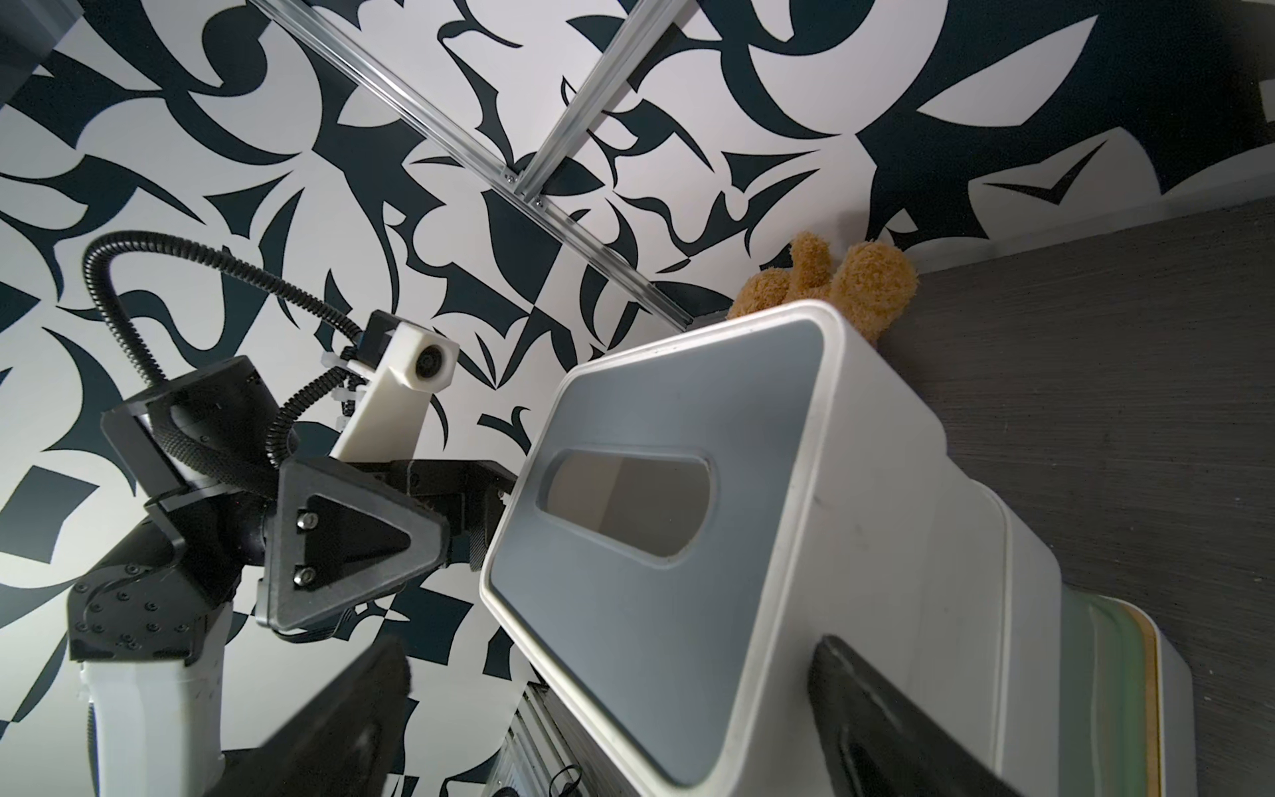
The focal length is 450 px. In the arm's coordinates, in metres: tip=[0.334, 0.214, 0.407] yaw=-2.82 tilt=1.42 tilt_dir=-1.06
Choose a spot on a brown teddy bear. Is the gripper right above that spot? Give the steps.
Brown teddy bear: pixel (870, 289)
Going straight down, the gripper lands at: (692, 685)
Gap right in the picture ≈ 0.074 m
Gap up in the picture ≈ 0.335 m
Picture right, in the arm's axes = (cos(yaw), sin(yaw)) = (cos(-2.82), sin(-2.82)) = (-0.949, -0.316)
Picture up, in the arm's axes = (-sin(yaw), cos(yaw)) = (0.316, -0.949)
Move = gap right * picture right + gap up * picture up = 0.074 * (-0.949, -0.316) + 0.335 * (0.316, -0.949) = (0.036, -0.341) m
Target = tip + move = (0.334, 0.214) + (0.036, -0.341) = (0.370, -0.127) m
Length of the move = sqrt(0.036^2 + (-0.341)^2) = 0.343 m
Lined up (within 0.02 m)? 0.343 >= 0.02, so no
